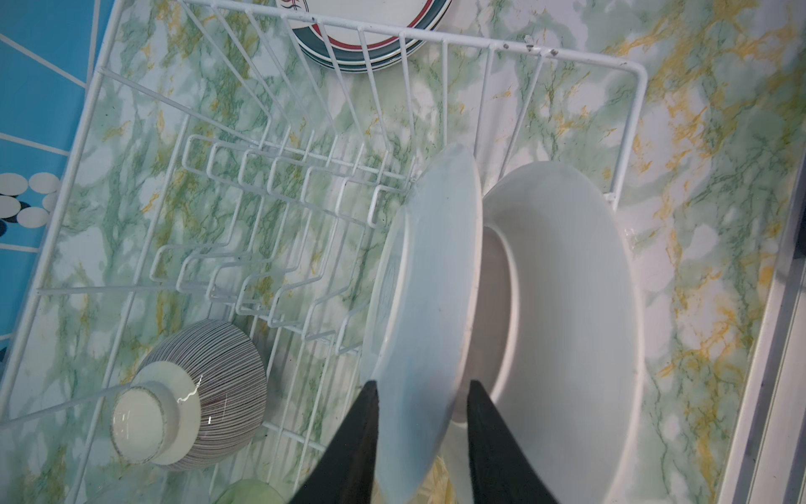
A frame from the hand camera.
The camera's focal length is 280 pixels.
quick one: does the white plate @ (563, 382) move right or left to get to the striped ribbed bowl @ (189, 412)?

left

To end up at the white plate @ (563, 382), does the striped ribbed bowl @ (189, 412) have to move farther from the camera or closer to it?

closer

In the photo, which way is toward the striped ribbed bowl @ (189, 412) for the gripper, vertically speaking?

down

